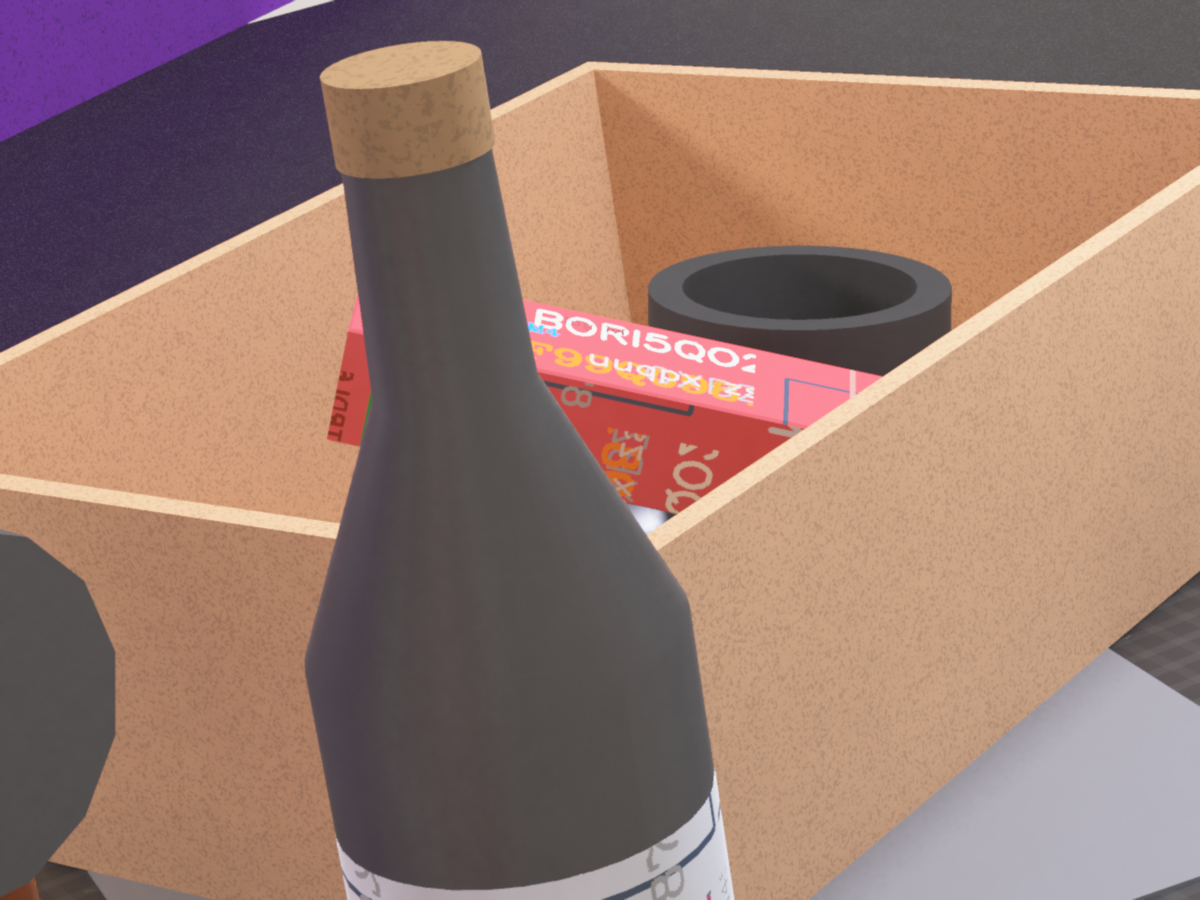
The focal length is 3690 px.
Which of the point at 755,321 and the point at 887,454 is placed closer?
the point at 887,454

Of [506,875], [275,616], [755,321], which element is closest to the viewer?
[506,875]

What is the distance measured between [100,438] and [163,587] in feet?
0.58

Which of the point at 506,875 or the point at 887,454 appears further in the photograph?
the point at 887,454

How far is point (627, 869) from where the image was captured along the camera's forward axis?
0.70m

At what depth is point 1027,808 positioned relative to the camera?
1021 mm

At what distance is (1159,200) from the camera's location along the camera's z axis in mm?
1119

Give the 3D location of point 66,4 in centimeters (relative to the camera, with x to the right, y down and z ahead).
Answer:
(-81.7, -68.2, 565.3)

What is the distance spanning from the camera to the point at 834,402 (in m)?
1.10

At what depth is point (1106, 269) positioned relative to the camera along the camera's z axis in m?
1.09

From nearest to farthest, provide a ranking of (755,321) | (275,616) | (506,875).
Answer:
(506,875) < (275,616) < (755,321)

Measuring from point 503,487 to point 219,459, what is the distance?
54.3 cm

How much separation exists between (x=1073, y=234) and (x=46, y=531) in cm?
40.7

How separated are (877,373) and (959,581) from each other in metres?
0.13

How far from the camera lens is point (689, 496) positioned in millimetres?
1099

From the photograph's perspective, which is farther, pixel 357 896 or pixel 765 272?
pixel 765 272

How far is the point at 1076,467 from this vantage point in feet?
3.56

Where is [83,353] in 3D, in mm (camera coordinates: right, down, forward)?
(-163, -30, 1162)

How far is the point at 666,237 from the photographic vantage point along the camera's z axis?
1370mm

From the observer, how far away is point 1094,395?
1089 mm

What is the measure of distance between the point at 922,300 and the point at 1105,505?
10.8 centimetres

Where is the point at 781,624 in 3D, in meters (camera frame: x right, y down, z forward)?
(0.048, 0.046, 0.966)

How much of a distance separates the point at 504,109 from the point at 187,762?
0.38 m
